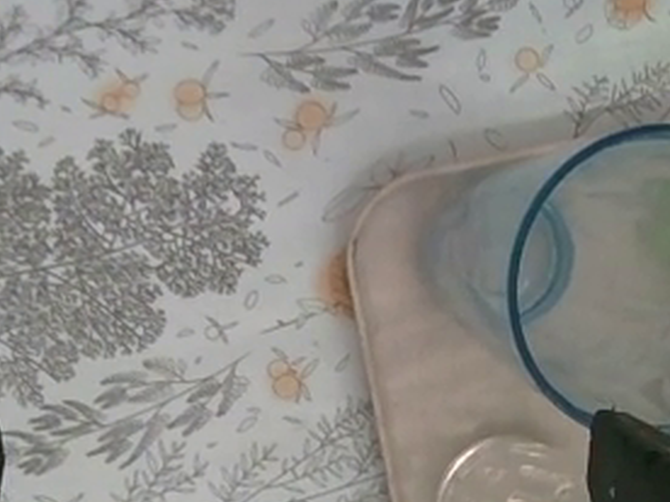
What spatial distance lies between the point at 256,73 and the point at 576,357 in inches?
6.48

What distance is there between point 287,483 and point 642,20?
23.7 centimetres

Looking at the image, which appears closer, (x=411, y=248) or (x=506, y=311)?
(x=506, y=311)

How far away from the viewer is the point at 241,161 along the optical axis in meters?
0.374

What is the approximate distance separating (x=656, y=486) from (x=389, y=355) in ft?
0.867

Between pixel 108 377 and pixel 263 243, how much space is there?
0.081 m

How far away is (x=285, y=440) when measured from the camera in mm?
383

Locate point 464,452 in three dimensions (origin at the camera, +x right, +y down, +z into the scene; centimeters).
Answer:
(5.3, 8.3, 38.9)

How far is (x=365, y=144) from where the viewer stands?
38.1 centimetres

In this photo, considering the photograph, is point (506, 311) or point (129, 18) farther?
point (129, 18)

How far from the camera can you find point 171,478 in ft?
1.235

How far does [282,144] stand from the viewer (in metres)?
0.376

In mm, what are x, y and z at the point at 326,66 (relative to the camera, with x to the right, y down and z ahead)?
(-4, -72, 377)

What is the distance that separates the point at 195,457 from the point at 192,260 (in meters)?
0.079

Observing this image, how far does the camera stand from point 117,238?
14.48 inches

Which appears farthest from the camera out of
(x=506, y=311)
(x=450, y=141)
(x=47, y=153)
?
(x=450, y=141)

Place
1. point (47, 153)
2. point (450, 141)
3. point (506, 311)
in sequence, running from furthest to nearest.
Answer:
point (450, 141) > point (47, 153) > point (506, 311)

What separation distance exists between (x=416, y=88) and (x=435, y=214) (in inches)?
1.99

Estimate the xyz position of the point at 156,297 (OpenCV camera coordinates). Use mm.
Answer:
(-71, 18, 371)

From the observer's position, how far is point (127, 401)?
372 millimetres

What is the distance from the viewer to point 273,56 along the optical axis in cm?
37.3

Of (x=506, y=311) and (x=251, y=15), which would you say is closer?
(x=506, y=311)

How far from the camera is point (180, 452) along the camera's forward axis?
0.376 m
